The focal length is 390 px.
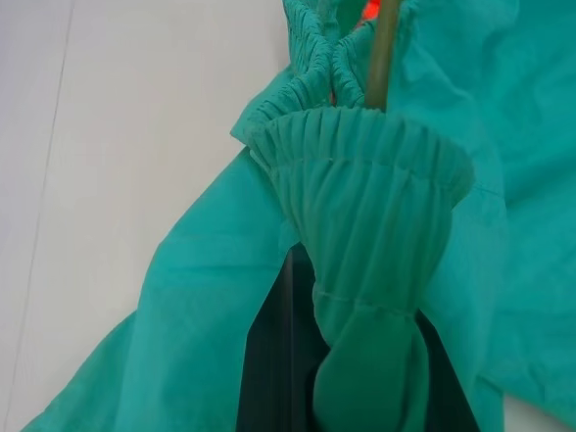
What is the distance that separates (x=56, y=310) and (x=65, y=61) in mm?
223

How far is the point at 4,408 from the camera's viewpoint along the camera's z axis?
0.20 metres

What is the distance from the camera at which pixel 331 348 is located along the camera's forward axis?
5.9cm

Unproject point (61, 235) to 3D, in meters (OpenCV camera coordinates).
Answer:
(-0.139, 0.012, 0.237)

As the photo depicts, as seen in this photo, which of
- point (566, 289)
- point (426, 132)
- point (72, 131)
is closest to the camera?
point (426, 132)

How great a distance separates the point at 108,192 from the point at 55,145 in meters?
0.08

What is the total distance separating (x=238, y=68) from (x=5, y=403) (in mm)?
223

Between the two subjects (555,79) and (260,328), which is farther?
(555,79)

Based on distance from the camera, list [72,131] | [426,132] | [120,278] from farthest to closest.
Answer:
[72,131]
[120,278]
[426,132]

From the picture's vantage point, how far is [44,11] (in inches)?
14.98

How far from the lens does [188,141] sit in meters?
0.23

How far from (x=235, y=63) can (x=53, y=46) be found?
215 millimetres

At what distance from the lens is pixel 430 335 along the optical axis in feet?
0.20

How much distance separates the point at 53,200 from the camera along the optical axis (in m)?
0.26

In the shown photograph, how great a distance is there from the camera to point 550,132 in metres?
0.16

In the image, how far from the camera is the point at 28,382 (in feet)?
0.66

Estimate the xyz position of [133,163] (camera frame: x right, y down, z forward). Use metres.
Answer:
(-0.094, -0.032, 0.238)

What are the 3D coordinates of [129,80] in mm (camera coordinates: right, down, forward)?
(-113, -97, 278)

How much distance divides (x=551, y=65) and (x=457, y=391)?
6.37 inches

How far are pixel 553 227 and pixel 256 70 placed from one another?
172mm

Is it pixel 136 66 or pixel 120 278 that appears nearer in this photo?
pixel 120 278

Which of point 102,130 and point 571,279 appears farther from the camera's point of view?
point 102,130

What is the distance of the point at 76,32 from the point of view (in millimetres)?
339
